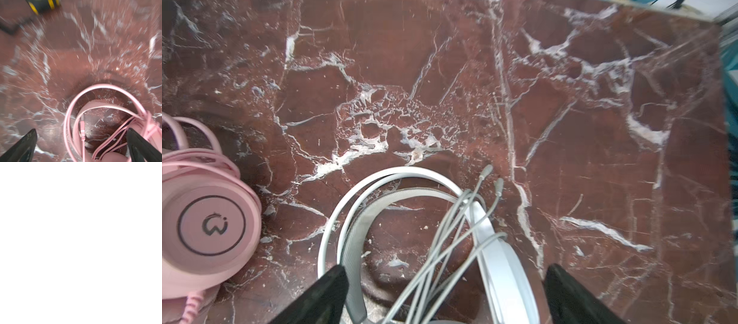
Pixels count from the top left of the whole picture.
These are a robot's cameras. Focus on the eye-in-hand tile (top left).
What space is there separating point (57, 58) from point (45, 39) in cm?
4.8

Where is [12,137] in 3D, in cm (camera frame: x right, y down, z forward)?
(-16.6, 12.9, 22.3)

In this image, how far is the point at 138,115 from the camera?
190 millimetres

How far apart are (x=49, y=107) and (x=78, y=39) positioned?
0.170 metres

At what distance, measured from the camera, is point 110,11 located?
216 mm

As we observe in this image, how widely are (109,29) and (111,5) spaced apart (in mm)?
52

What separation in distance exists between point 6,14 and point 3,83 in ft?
0.485

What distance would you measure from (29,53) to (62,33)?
8.8 centimetres

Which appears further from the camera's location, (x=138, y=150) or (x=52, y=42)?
(x=52, y=42)

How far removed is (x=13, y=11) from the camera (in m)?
0.208

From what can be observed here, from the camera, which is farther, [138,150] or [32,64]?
[32,64]

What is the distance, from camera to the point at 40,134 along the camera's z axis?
225mm

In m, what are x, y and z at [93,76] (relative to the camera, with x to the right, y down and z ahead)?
(0.032, -0.009, 0.223)

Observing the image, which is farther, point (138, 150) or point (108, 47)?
point (108, 47)

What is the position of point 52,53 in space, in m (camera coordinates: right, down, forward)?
(-0.068, -0.061, 0.216)

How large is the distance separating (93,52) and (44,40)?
0.117 m

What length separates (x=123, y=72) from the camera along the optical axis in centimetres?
22.5

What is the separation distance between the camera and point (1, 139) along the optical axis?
222 millimetres

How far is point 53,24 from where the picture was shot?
21.3cm

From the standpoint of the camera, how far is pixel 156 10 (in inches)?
8.68

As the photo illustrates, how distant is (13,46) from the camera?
212 mm
